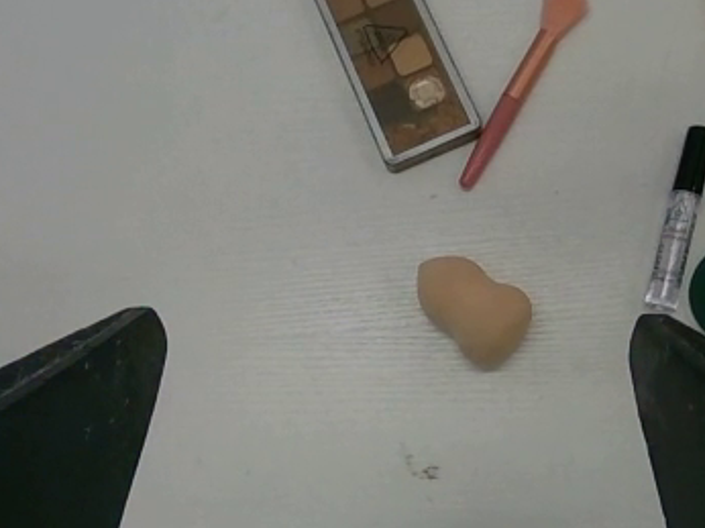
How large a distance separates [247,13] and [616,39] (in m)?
0.193

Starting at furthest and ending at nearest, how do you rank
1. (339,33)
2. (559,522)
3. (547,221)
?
(339,33), (547,221), (559,522)

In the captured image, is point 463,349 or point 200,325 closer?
point 463,349

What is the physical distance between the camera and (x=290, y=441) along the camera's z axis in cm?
37.8

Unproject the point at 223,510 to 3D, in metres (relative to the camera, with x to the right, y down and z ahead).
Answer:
(-0.059, 0.113, 0.378)

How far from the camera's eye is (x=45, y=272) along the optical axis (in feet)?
1.364

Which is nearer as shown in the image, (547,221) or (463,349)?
(463,349)

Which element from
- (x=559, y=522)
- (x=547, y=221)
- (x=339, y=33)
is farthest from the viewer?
(x=339, y=33)

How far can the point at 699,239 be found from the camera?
14.27 inches

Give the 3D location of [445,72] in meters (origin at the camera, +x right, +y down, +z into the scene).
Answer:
(0.047, -0.096, 0.392)

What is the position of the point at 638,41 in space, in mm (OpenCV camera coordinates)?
(144, -112, 385)

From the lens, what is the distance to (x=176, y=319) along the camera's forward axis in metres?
0.399

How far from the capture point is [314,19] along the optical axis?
418mm

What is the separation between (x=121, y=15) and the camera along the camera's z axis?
437 millimetres

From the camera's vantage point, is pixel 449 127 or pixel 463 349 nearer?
pixel 463 349

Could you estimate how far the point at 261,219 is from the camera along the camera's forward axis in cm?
40.1

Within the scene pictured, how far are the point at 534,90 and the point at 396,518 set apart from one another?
0.707 ft

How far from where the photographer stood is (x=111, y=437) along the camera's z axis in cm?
13.1

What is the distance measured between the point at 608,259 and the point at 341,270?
0.128 m

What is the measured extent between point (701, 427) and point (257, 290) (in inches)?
11.82

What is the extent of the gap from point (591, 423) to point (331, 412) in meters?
0.120

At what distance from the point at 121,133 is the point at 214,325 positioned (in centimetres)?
11.5

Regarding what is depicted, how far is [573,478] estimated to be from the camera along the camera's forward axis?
0.353 meters
